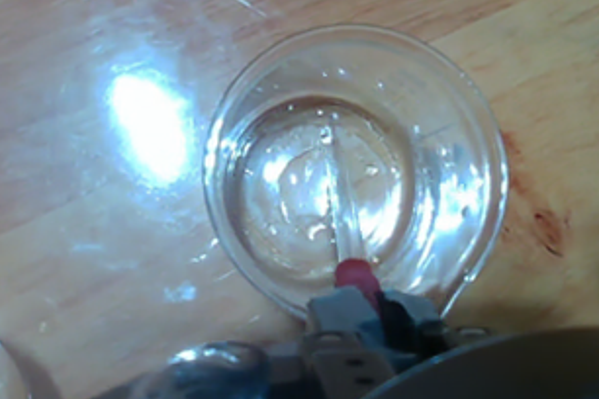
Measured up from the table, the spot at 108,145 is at 0.0cm.
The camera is 33.4cm above the table.
